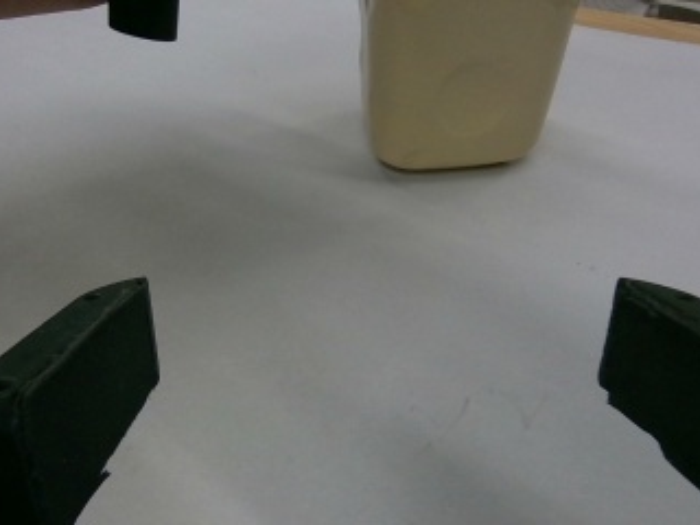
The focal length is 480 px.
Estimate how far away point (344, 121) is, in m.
0.274
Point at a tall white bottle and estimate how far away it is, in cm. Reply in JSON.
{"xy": [462, 57], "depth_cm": 18.9}
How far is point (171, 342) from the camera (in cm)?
17.5
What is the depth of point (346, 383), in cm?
15.8
